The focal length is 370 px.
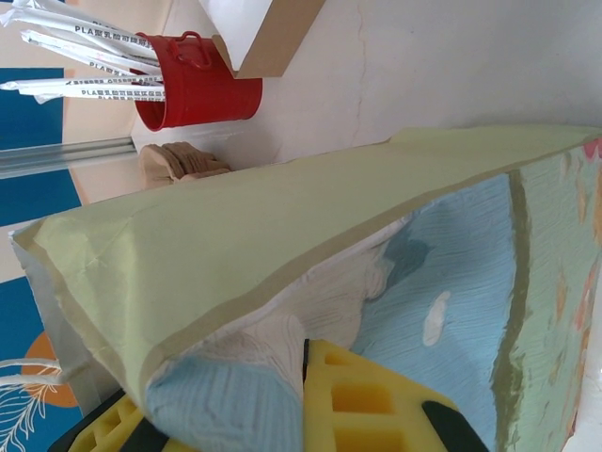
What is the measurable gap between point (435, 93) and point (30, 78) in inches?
24.77

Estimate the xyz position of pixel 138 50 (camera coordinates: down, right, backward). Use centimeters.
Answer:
(-17.6, -16.1, -36.7)

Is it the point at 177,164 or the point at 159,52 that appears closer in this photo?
the point at 159,52

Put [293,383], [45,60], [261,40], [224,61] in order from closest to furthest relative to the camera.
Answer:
1. [293,383]
2. [261,40]
3. [224,61]
4. [45,60]

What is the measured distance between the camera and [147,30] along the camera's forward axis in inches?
23.15

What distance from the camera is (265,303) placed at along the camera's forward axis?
0.07 meters

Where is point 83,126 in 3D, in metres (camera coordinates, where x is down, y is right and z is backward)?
(-0.207, -0.450, -0.764)

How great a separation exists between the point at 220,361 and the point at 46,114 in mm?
801

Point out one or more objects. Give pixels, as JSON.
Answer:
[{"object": "pinched bag wall", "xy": [282, 235]}]

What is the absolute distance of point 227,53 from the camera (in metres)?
0.36

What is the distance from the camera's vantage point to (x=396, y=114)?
0.973 feet

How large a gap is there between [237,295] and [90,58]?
401 mm

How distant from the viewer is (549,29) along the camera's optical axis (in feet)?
0.68

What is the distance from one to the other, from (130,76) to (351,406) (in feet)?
1.32

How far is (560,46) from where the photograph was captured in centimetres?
20.6

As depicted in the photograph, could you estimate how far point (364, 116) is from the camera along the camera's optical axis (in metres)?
0.32

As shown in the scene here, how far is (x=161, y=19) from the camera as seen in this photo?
0.57 metres

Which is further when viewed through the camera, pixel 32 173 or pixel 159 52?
pixel 32 173
